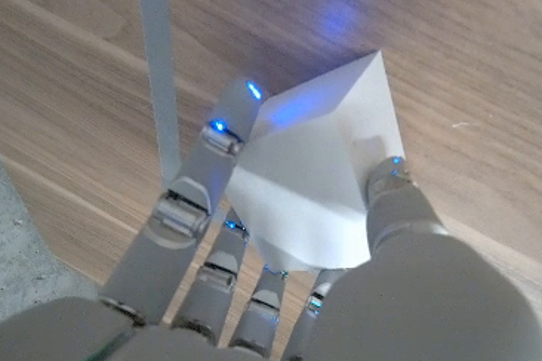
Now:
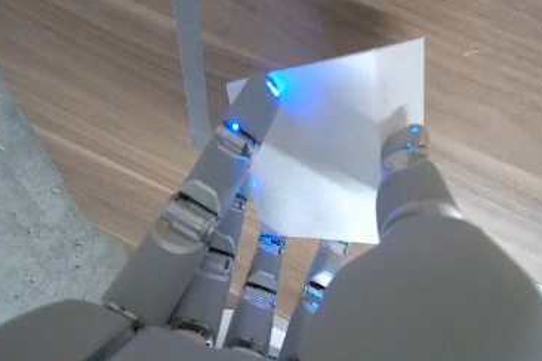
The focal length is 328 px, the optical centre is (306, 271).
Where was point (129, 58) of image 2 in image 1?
[99, 96]
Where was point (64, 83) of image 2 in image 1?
[31, 114]
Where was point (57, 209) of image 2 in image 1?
[18, 240]
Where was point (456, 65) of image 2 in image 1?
[445, 137]
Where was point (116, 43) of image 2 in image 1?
[85, 80]
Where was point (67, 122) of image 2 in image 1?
[33, 153]
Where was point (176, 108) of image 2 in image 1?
[147, 151]
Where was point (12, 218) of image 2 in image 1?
out of view
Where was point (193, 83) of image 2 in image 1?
[165, 128]
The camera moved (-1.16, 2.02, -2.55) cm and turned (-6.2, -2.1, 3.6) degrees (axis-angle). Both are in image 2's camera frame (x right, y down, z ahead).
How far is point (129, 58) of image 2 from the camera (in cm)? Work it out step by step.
Match in image 1: (99, 96)
Lens distortion: small, but non-square pixels can throw off triangulation
Estimated depth: about 25.3 cm
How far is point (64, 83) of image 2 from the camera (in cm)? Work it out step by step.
Match in image 1: (31, 114)
Lens distortion: small, but non-square pixels can throw off triangulation
Estimated depth: about 30.0 cm
